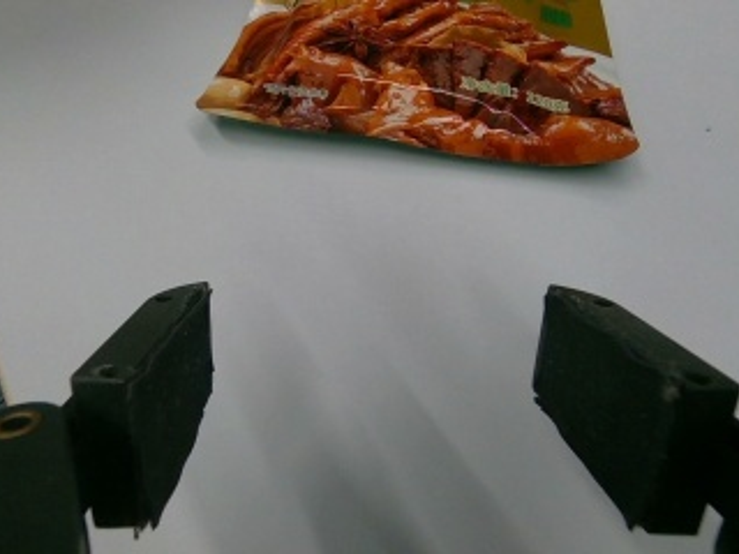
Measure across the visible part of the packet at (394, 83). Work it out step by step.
Actual size ~ 16.3 cm
Edges: (211, 83), (615, 83)
Apparent size = 615 - 211 = 404 px
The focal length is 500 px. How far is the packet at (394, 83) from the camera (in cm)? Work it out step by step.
Depth = focal length * actual size / apparent size = 500 * 16.3 / 404 = 20.2 cm
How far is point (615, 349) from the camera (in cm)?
7.5
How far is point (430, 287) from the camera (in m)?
0.160
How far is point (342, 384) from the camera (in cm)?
14.5
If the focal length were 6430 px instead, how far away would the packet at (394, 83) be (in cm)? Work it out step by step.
Depth = focal length * actual size / apparent size = 6430 * 16.3 / 404 = 259.4 cm
